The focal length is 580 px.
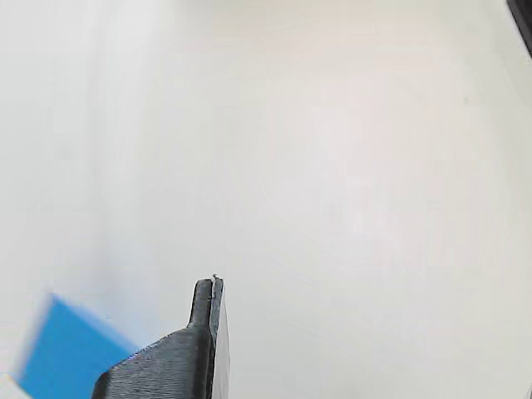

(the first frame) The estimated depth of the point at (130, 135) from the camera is 0.311 m.
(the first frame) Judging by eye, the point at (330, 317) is 0.286 m from the camera.
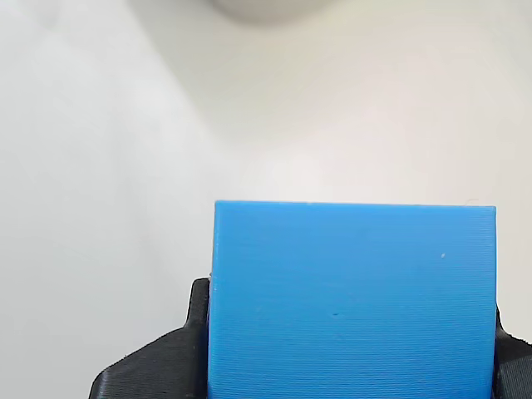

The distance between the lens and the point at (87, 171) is 0.292 m.
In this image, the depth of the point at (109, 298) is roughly 0.273 m.
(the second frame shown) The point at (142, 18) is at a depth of 0.321 m.
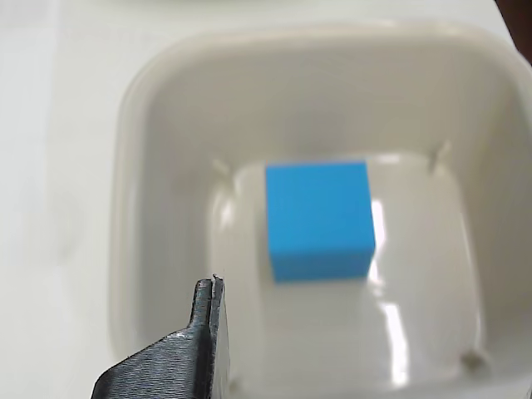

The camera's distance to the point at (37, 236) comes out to 0.309 m.
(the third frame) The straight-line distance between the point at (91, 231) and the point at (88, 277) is 0.028 m.
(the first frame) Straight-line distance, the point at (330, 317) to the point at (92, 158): 0.157 m.
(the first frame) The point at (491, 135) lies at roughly 0.318 m from the camera.
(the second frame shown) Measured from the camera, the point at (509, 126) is 0.306 m away.
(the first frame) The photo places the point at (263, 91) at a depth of 0.321 m.
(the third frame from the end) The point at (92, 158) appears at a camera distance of 0.307 m.
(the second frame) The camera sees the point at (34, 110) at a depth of 0.302 m.
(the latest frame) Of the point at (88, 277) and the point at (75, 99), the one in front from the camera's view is the point at (88, 277).
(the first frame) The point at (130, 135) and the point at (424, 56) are 0.182 m apart.
